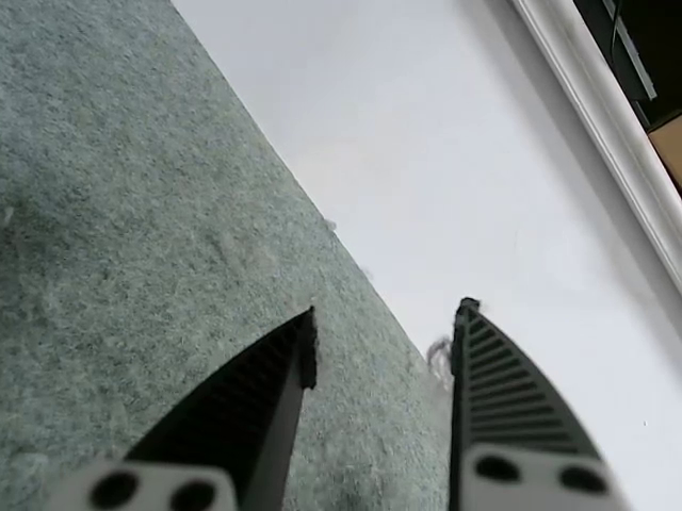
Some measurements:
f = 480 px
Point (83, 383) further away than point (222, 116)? no
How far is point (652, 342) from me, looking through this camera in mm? 447
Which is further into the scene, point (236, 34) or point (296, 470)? point (236, 34)
